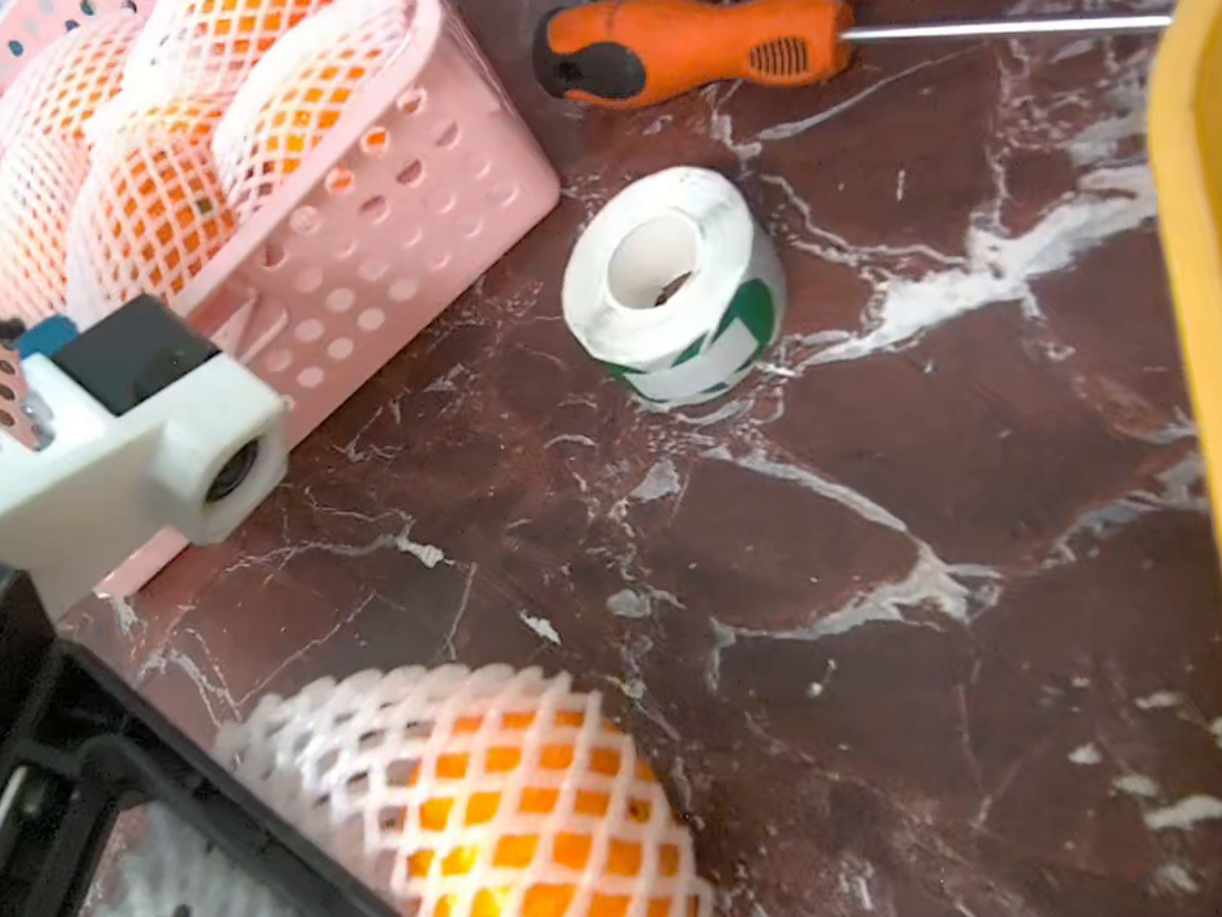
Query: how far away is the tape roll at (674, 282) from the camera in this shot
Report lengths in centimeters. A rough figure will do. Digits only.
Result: 23
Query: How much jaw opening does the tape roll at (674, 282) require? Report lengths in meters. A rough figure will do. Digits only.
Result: 0.05
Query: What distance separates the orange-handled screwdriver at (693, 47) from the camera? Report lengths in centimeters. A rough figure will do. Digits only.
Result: 26
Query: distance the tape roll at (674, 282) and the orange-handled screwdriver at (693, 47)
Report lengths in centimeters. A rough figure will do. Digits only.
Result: 7
